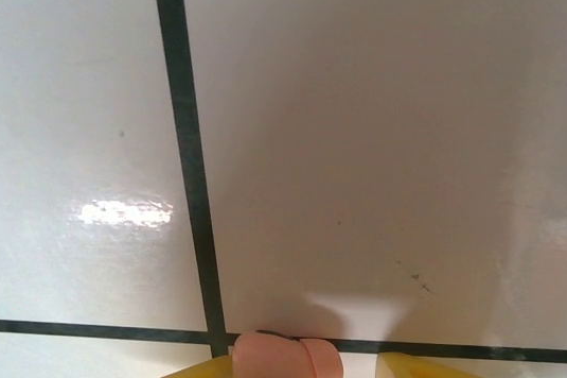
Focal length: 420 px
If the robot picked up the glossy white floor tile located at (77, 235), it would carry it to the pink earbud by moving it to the right in the frame.
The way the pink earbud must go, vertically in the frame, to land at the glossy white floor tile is up.
